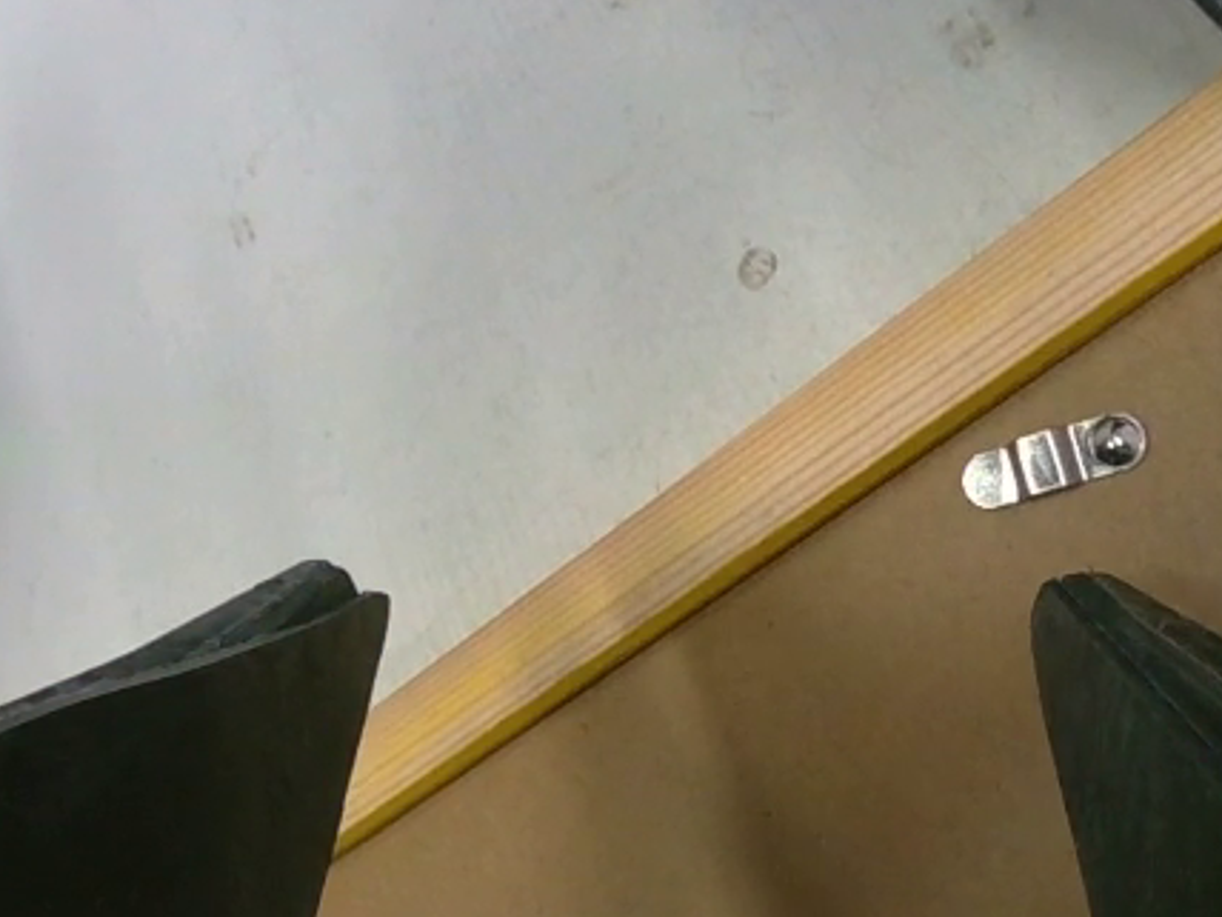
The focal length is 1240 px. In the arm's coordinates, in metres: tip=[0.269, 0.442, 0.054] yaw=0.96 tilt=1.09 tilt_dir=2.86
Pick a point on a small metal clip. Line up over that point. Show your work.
Small metal clip: pixel (1092, 449)
Spot straight below the gripper: (833, 594)
Offset right in the image ≈ 0.038 m
Offset up in the image ≈ 0.019 m
Image right, in the arm's axes = (cos(yaw), sin(yaw)) = (cos(0.96), sin(0.96)) = (0.574, 0.819)
Image up, in the arm's axes = (-sin(yaw), cos(yaw)) = (-0.819, 0.574)
Move = offset right · image right + offset up · image up = 0.038 · (0.574, 0.819) + 0.019 · (-0.819, 0.574) = (0.006, 0.042) m
New position = tip + move = (0.269, 0.442) + (0.006, 0.042) = (0.275, 0.484) m
Distance to move = √(0.006² + 0.042²) = 0.042 m
Lined up already (within 0.02 m)? 0.042 ≥ 0.02, so no
